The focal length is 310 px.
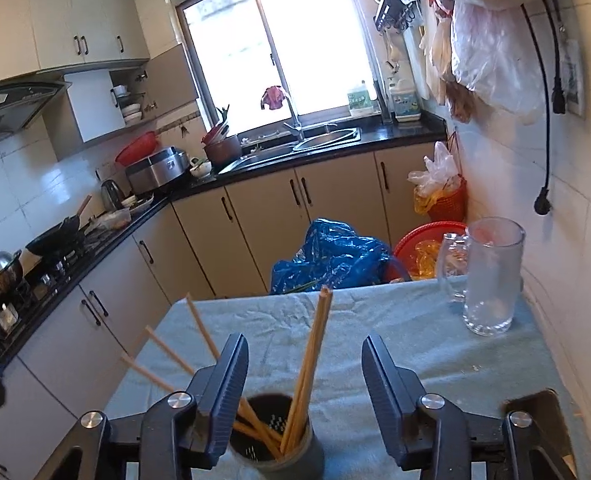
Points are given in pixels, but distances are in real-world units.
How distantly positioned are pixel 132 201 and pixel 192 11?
1.40 meters

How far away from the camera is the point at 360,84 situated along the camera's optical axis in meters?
1.65

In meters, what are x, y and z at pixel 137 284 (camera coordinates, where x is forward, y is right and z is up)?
(1.271, -0.728, -0.193)

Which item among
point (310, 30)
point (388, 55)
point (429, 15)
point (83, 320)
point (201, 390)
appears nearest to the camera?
point (201, 390)

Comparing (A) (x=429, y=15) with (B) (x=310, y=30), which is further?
(B) (x=310, y=30)

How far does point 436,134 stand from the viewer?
3.855 ft

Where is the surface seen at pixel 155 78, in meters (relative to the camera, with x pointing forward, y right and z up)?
(1.756, -0.971, 1.140)

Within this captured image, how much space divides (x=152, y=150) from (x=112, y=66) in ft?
2.17

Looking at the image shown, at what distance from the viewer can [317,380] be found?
387 millimetres

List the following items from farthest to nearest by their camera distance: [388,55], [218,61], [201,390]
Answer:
[218,61] → [388,55] → [201,390]

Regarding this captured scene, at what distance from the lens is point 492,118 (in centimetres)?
63.3

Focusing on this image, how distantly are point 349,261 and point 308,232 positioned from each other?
29.4cm

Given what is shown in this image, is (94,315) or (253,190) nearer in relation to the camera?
(94,315)

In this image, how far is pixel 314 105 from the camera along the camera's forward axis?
71.06 inches

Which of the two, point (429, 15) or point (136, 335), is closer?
point (429, 15)

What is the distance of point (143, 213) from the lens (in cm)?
138.7

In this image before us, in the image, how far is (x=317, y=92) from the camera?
69.25 inches

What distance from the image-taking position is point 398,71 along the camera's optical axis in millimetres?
1403

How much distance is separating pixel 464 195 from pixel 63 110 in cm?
197.2

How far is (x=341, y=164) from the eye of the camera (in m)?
1.33

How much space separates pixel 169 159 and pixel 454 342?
1.62 metres

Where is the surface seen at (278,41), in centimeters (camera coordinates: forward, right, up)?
(164.3, -11.7, 125.9)

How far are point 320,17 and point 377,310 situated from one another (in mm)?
1827
